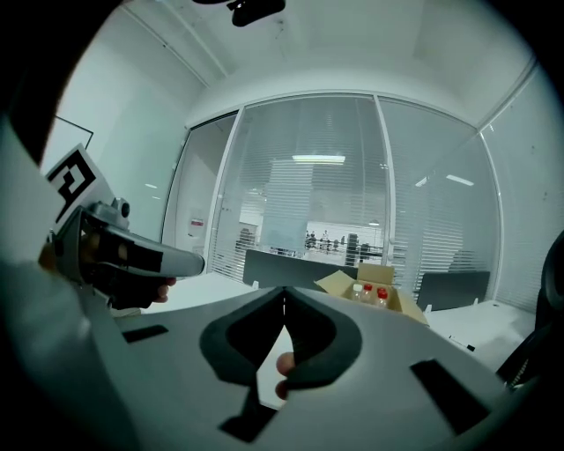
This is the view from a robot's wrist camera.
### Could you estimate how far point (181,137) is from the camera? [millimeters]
about 1343 mm

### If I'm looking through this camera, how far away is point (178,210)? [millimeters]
about 1721 mm

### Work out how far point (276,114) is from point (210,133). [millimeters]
about 1082 mm

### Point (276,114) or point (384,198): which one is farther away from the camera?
point (276,114)

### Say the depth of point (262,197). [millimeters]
about 944 mm

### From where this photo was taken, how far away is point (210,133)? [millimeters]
about 1478 mm

